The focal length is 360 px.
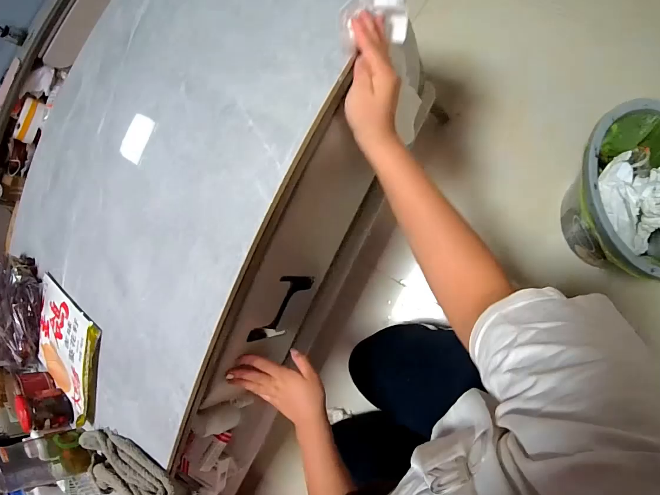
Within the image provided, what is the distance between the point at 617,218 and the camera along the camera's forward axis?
1.441ft

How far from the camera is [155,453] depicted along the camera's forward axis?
15.34 inches

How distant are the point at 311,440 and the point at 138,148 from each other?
45.5 cm

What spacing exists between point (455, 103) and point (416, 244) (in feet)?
1.831

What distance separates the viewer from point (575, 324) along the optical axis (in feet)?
0.675

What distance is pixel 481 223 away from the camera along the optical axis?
732 mm

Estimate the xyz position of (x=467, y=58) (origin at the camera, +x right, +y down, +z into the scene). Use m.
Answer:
(0.311, -0.443, 0.718)

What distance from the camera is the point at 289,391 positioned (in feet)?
1.496

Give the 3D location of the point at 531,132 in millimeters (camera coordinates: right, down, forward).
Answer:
(428, -249, 663)

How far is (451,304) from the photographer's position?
0.341 metres

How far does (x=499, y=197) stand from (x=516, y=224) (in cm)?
7.1

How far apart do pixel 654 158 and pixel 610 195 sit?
6.20 inches

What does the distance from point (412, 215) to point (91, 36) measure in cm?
85.4

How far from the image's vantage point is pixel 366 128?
0.337 meters

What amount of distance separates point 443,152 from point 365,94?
50.2cm

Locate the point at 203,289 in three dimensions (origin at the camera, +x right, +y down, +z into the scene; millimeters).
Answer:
(-134, 44, 367)

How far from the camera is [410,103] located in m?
0.474

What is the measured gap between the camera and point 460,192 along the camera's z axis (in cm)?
76.0
